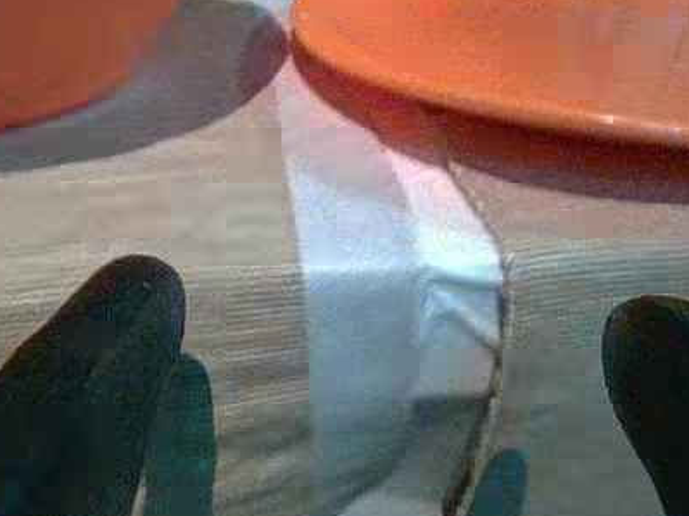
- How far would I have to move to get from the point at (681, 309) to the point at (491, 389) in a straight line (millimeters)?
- 66 mm
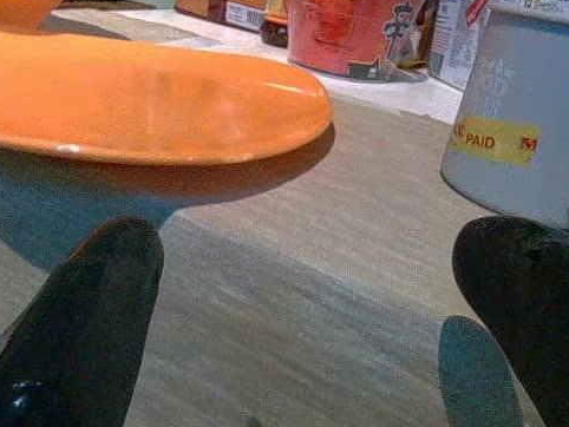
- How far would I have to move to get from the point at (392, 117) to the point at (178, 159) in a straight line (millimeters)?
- 205 mm
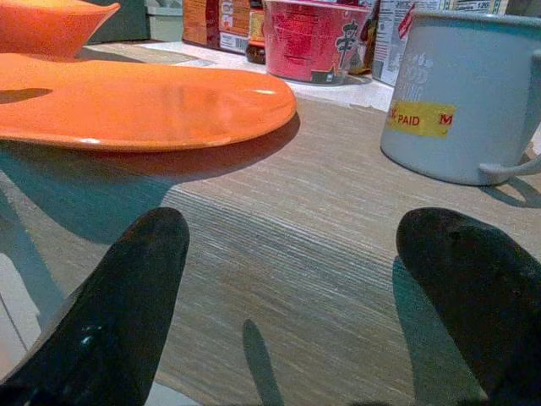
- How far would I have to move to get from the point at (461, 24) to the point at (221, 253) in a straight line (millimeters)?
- 151 mm
